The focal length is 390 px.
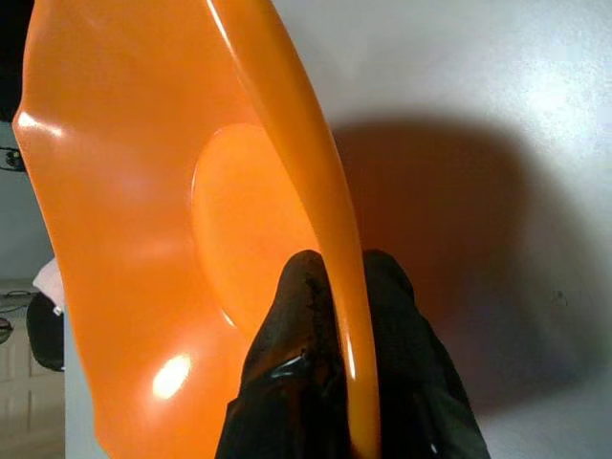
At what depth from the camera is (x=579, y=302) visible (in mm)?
87

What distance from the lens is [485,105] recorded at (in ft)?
0.322

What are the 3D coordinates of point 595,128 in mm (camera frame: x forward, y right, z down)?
(82, 62, -21)

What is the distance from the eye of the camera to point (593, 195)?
8.4cm

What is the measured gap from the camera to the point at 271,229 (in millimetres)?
141

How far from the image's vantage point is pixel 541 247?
3.59 inches

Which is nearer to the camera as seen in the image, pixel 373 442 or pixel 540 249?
pixel 373 442

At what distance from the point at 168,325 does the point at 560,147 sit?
0.177 metres

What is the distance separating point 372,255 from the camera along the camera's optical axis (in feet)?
0.269

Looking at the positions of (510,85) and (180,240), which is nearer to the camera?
(510,85)

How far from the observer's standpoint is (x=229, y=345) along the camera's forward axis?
184 millimetres

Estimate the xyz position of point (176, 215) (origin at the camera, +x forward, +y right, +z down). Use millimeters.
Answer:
(182, -61, -4)

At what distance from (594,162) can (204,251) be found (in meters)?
0.152

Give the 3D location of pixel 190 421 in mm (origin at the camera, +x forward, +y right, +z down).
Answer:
(179, -53, 91)

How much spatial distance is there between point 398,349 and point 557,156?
62 millimetres

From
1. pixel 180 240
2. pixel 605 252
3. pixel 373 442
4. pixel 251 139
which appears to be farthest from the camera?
pixel 180 240

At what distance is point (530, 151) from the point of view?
0.301ft

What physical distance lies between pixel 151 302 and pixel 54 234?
5.5cm

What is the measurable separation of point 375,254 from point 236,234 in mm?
90

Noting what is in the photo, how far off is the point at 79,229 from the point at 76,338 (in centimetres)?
5.3

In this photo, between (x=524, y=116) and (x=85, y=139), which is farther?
(x=85, y=139)

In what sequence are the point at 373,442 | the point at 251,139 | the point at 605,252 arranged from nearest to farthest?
the point at 373,442 → the point at 605,252 → the point at 251,139

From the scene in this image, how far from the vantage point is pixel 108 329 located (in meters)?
0.190
